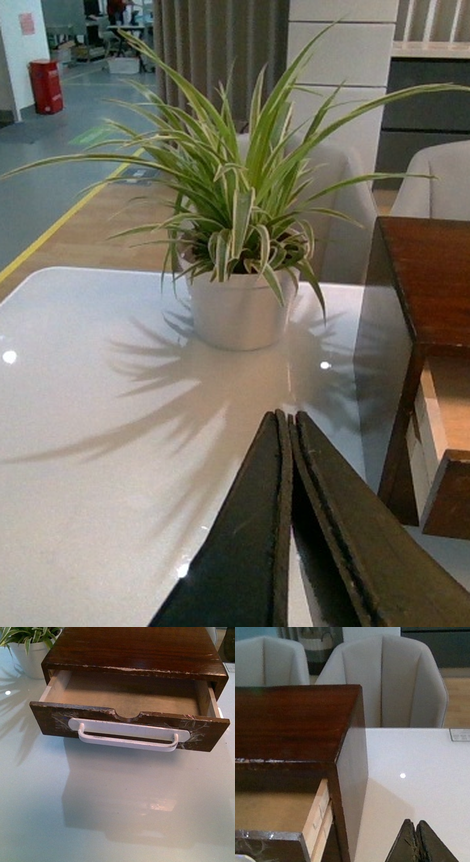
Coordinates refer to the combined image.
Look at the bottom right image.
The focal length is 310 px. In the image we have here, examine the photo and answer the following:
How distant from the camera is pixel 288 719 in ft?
1.596

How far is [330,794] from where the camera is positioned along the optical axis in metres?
0.398

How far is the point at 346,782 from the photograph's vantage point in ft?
1.419

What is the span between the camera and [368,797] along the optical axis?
65.9 cm

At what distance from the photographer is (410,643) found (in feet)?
3.775

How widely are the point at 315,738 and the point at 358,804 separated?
0.177 meters

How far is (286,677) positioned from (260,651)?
0.156m

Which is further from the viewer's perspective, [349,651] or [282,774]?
[349,651]

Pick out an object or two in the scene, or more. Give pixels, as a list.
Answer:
- drawer (241, 828)

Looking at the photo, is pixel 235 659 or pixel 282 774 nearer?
pixel 282 774

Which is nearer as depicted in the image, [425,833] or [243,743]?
[425,833]

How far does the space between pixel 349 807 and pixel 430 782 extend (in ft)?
0.964

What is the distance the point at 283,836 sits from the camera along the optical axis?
0.300 m

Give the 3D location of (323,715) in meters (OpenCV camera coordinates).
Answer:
(-0.044, -0.044, 0.488)

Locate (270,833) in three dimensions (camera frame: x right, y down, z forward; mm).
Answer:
(-79, 86, 305)

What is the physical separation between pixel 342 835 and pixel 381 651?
2.997ft

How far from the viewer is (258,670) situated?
1300 millimetres

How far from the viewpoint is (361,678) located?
48.23 inches
